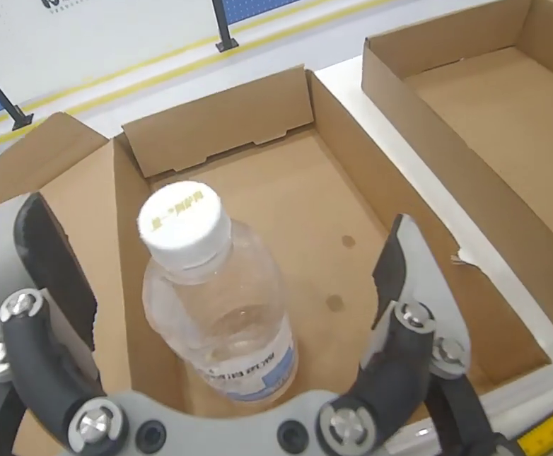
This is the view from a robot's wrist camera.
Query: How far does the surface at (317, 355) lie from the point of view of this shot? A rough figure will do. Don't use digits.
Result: twenty-six centimetres
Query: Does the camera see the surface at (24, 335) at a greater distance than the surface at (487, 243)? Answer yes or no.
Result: no
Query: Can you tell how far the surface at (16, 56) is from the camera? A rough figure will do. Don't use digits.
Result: one hundred seventy-three centimetres
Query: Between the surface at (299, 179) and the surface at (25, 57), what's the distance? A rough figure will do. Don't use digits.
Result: two hundred thirty-one centimetres
